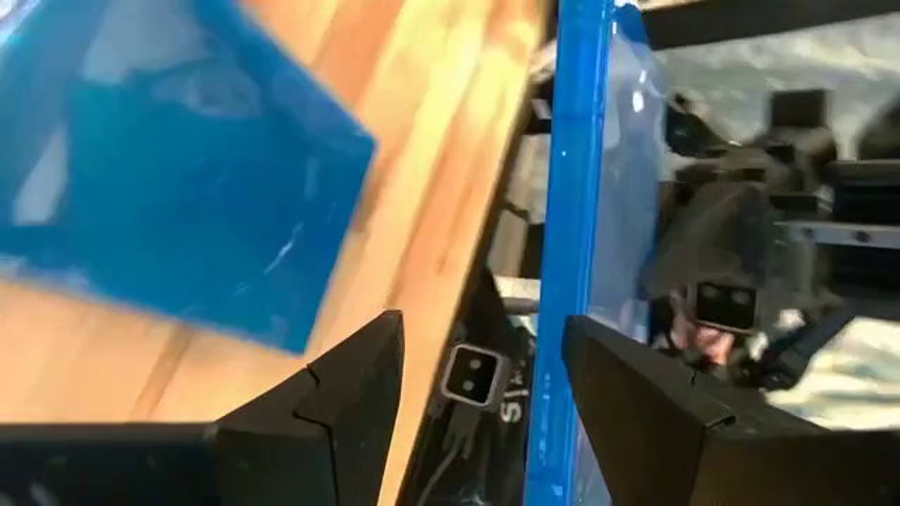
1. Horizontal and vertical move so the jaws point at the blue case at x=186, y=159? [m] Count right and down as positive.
-0.121, -0.030
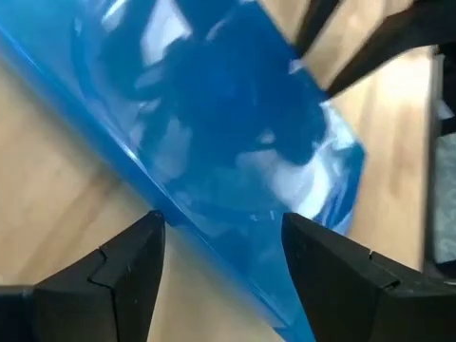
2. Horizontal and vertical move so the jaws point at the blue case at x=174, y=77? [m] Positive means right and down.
-0.024, -0.049
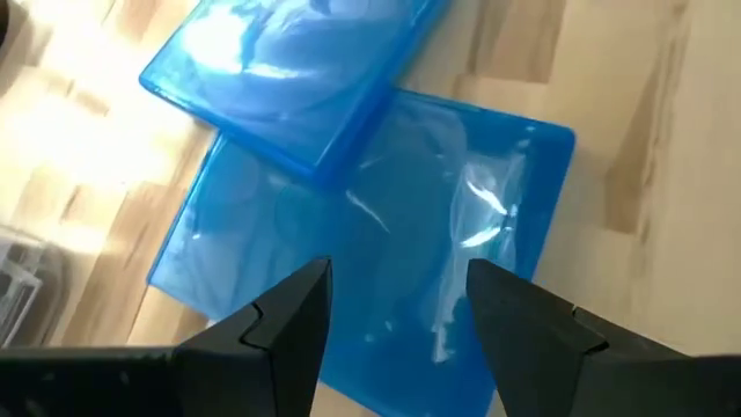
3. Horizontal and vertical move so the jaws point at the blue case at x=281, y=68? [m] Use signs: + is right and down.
-0.057, -0.059
